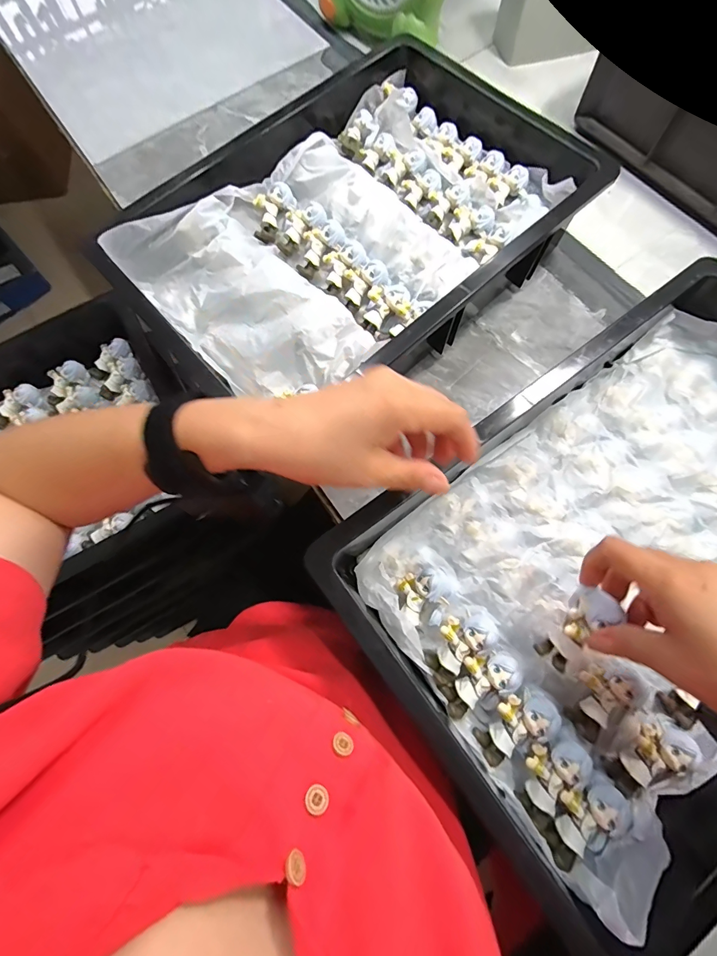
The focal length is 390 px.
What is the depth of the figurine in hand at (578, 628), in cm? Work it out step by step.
Edges: (609, 593), (554, 666)
Actual span ≈ 6.1 cm
Span in the image = √((609 − 554)² + (666 − 593)²) = 91 px
Depth = focal length × actual span / span in the image = 390 × 6.1 / 91 = 26.1 cm
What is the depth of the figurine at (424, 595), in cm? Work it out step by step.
Edges: (400, 610), (445, 573)
Actual span ≈ 4.7 cm
Span in the image = √((445 − 400)² + (610 − 573)²) = 58 px
Depth = focal length × actual span / span in the image = 390 × 4.7 / 58 = 31.6 cm
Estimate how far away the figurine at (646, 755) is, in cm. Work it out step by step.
Edges: (607, 773), (697, 742)
Actual span ≈ 6.9 cm
Span in the image = √((697 − 607)² + (773 − 742)²) = 95 px
Depth = focal length × actual span / span in the image = 390 × 6.9 / 95 = 28.3 cm
